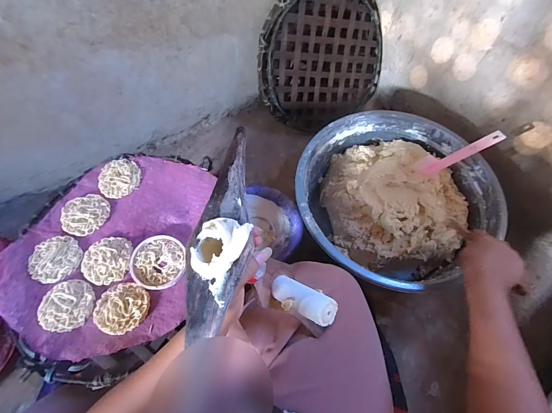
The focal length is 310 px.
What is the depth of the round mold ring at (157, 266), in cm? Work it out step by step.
Edges: (129, 262), (185, 262)
Actual size ≈ 9.2 cm
Apparent size = 185 - 129 = 56 px
Depth = focal length * actual size / apparent size = 310 * 9.2 / 56 = 50.9 cm
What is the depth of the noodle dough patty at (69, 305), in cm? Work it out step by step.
Edges: (38, 307), (93, 307)
Actual size ≈ 8.4 cm
Apparent size = 93 - 38 = 55 px
Depth = focal length * actual size / apparent size = 310 * 8.4 / 55 = 47.3 cm
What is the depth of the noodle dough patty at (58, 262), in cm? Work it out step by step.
Edges: (28, 260), (81, 259)
Actual size ≈ 8.7 cm
Apparent size = sqrt((81 - 28)^2 + (260 - 259)^2) = 53 px
Depth = focal length * actual size / apparent size = 310 * 8.7 / 53 = 50.9 cm
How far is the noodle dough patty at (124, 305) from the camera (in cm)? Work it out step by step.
Edges: (94, 308), (149, 308)
Actual size ≈ 8.4 cm
Apparent size = 149 - 94 = 55 px
Depth = focal length * actual size / apparent size = 310 * 8.4 / 55 = 47.3 cm
